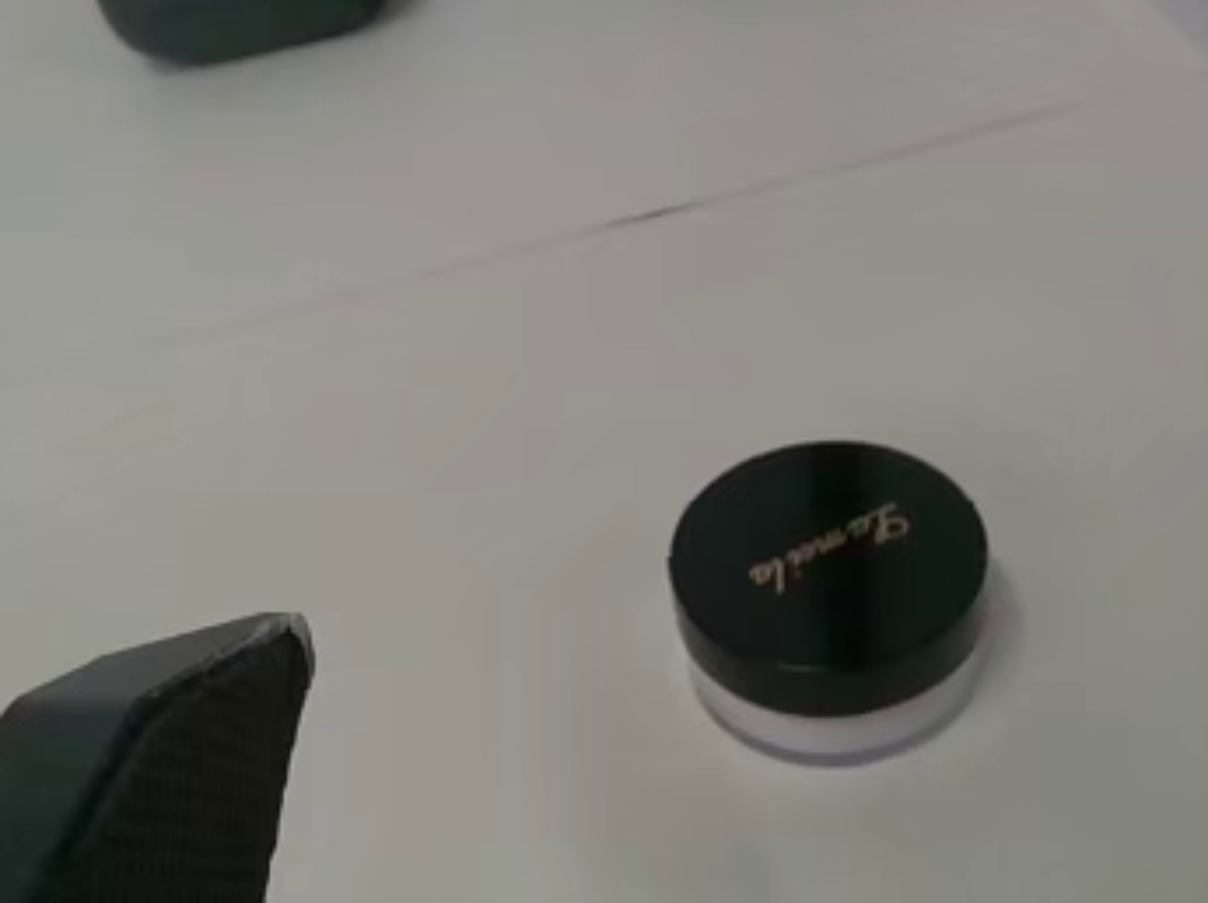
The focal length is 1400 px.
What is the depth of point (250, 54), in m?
0.452
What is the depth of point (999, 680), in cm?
23.5
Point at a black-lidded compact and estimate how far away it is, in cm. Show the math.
Position in the image: (831, 558)
Edges: (829, 442), (829, 761)
Span in pixels = 761 - 442 = 319 px
Real span ~ 5.5 cm
Distance = focal length * real span / span in pixels = 1400 * 5.5 / 319 = 24.1 cm
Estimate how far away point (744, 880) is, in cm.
21.4
